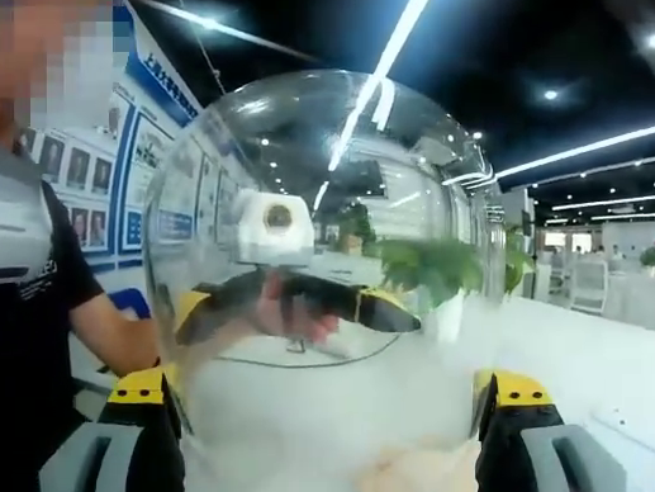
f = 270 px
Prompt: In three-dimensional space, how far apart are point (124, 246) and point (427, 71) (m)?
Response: 3.251 metres

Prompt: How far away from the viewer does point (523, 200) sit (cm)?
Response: 350.9 centimetres

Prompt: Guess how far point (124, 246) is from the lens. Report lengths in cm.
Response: 158.2 centimetres

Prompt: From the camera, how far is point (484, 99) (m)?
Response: 2.404 metres

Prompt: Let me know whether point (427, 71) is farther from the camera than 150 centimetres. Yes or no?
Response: Yes

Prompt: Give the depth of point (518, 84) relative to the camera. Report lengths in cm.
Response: 192.6 centimetres

